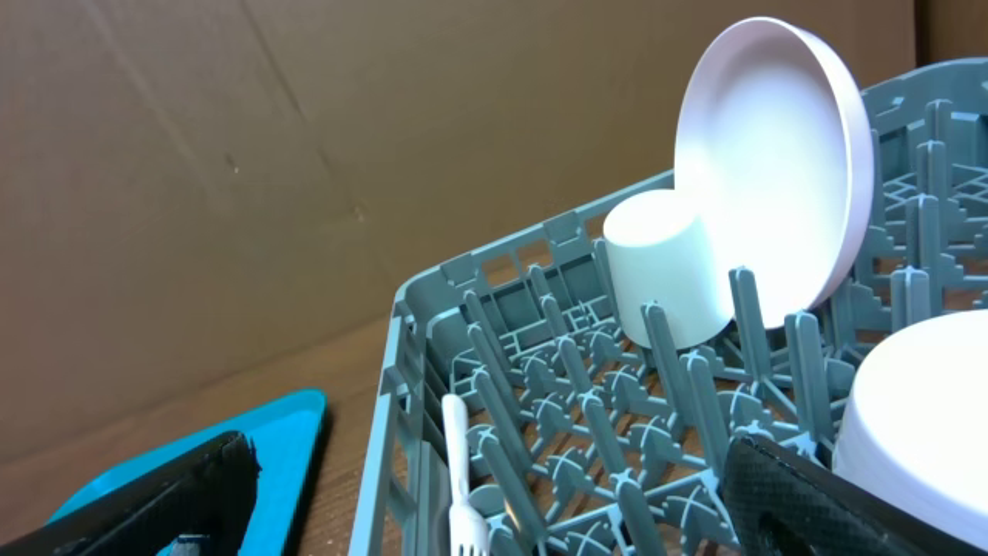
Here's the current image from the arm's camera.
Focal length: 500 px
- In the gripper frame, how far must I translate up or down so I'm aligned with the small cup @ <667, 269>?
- Down 0.05m
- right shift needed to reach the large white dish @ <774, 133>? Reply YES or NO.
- YES
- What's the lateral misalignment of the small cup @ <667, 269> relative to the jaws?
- Right 0.10m
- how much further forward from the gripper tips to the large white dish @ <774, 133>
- Approx. 0.24m
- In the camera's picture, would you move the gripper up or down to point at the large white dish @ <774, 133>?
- Up
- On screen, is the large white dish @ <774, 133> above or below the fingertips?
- Above
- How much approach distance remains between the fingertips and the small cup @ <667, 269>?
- Approx. 0.20m
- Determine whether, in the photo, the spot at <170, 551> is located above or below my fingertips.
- Below
